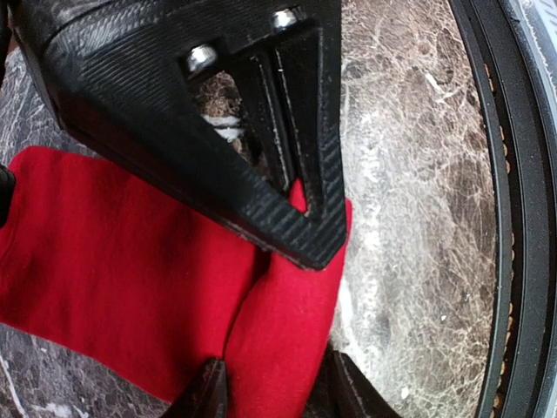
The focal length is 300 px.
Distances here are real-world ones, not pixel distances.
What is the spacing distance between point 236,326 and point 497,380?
0.403ft

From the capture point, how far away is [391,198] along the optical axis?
0.347 ft

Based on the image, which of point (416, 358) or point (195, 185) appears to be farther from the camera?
point (416, 358)

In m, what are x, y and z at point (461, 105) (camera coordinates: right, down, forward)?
(0.086, -0.047, 0.111)

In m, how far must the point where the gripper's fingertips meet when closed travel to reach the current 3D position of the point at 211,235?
0.05

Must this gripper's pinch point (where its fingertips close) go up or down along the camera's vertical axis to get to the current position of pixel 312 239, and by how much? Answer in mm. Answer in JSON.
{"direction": "up", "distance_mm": 44}

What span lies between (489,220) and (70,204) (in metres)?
0.17

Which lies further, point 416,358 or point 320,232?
point 416,358

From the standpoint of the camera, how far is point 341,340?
0.10 meters

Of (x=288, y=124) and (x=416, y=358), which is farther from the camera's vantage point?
(x=416, y=358)

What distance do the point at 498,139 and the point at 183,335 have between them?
0.508 feet

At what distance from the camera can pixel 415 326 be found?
99 millimetres

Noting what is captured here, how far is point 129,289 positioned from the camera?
0.317ft

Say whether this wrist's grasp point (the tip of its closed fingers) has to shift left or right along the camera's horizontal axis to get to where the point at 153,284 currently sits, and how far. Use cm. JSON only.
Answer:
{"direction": "left", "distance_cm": 4.3}

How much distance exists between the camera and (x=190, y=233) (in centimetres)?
9.6

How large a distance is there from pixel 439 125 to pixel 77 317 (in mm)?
168

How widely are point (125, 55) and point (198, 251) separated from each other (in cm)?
7.0

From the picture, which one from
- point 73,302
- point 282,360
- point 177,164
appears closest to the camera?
point 177,164

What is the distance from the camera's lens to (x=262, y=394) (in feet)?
0.25

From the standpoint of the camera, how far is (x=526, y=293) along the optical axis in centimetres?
9.9

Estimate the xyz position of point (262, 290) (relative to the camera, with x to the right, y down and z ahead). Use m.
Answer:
(-0.003, 0.023, 0.083)

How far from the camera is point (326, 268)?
0.08 m

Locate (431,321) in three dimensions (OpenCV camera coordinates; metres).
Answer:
(0.062, 0.043, 0.100)

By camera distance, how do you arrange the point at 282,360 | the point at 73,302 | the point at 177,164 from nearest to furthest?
the point at 177,164 < the point at 282,360 < the point at 73,302

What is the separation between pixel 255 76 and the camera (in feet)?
0.25

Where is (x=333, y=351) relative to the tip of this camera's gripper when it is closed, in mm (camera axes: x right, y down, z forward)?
(19, -4, 3)

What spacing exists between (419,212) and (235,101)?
0.08 m
